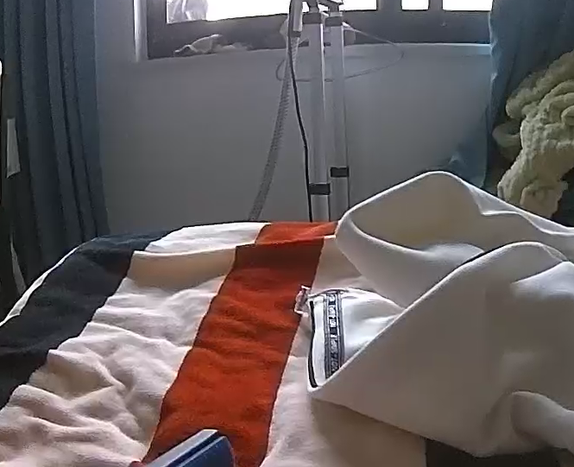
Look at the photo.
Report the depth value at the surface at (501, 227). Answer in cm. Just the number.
55.4
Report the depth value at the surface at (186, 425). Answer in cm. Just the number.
44.4
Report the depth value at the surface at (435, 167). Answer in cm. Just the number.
163.8
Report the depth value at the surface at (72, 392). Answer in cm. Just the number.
47.9
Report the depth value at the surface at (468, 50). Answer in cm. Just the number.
172.4
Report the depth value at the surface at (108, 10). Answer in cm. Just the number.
184.4
